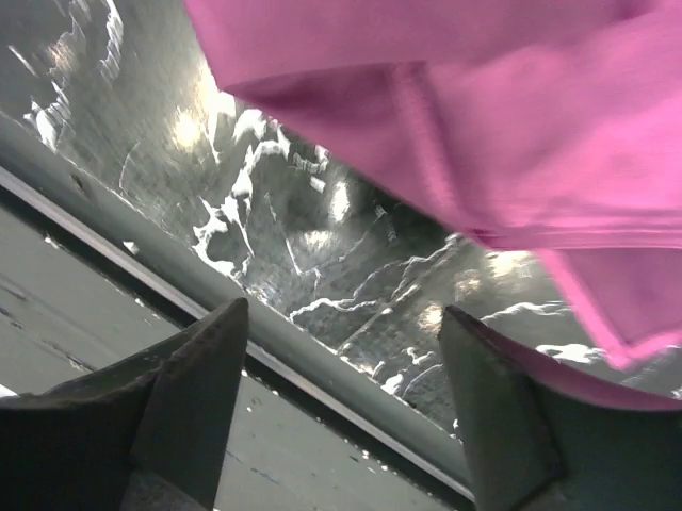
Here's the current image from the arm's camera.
Prompt: Point to the napkin, then give the depth in millimeters.
Response: [501, 117], 143 millimetres

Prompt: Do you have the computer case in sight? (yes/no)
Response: No

